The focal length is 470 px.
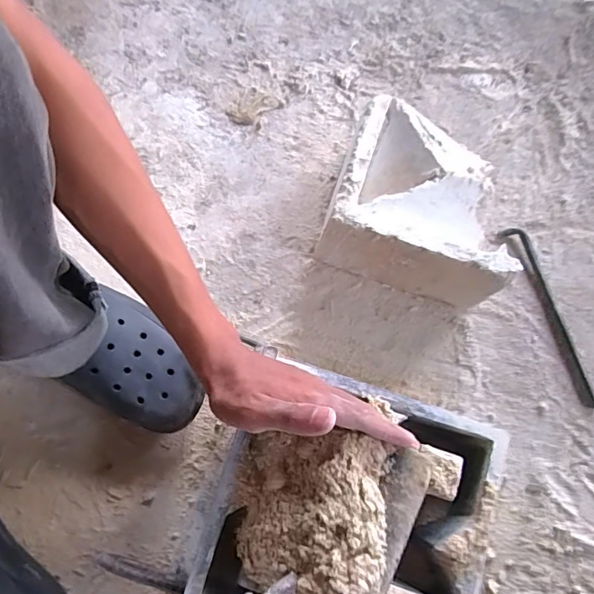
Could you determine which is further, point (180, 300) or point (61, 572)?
point (61, 572)

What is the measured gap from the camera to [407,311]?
1.946 feet

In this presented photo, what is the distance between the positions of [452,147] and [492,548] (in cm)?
45.1

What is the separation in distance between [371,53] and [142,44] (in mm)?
323

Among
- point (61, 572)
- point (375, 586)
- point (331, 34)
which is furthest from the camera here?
point (331, 34)

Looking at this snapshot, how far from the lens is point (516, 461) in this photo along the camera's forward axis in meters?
0.555

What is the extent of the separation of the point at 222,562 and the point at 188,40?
0.673 meters

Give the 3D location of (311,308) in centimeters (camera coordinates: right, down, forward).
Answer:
(1.4, 1.6, 57.8)

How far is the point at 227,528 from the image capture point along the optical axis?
17.86 inches

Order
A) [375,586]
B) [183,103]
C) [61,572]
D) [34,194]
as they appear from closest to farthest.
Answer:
[34,194], [375,586], [61,572], [183,103]

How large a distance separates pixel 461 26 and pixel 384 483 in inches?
26.58

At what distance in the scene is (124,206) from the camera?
12.56 inches

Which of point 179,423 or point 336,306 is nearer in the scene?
point 179,423

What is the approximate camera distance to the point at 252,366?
350 mm

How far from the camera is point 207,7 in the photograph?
705 mm

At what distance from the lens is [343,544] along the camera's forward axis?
1.069 feet

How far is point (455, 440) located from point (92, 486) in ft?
1.254

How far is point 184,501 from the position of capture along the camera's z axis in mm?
493

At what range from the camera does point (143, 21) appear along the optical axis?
2.230 feet

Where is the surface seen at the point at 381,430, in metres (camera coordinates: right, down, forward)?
(0.060, 0.099, 0.349)

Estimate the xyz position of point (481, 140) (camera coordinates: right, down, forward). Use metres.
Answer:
(0.239, -0.204, 0.685)

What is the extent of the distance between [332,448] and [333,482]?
0.081 feet
